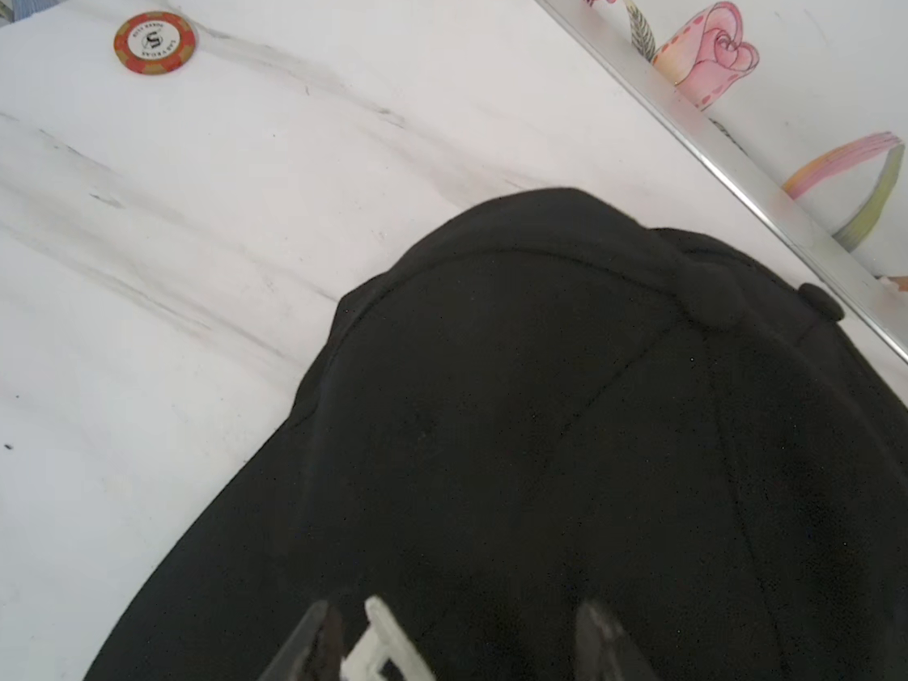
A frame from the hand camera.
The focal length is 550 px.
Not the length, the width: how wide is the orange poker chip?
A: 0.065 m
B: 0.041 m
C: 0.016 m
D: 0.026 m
B
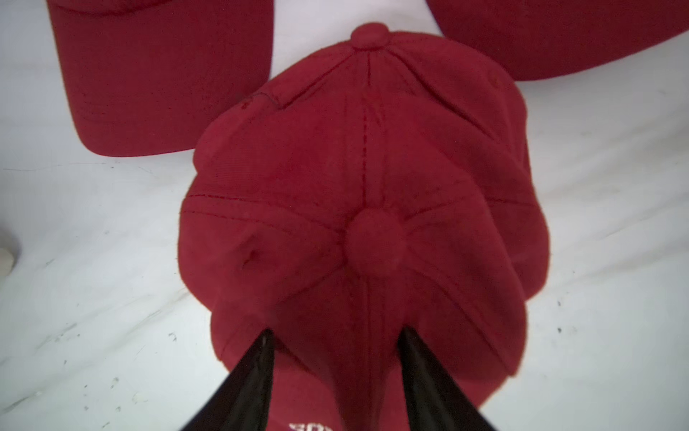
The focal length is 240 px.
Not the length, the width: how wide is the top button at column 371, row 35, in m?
0.016 m
